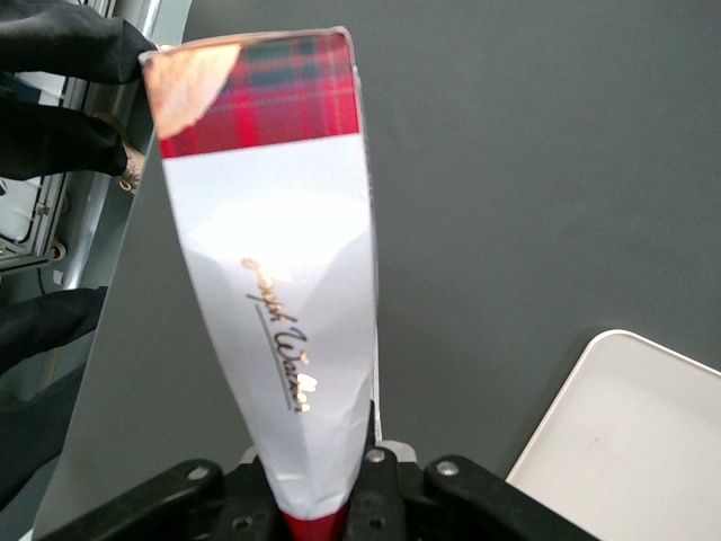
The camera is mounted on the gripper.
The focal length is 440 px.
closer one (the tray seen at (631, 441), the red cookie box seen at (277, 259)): the red cookie box
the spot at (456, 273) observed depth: 475 millimetres
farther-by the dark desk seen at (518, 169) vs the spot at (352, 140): 365 millimetres
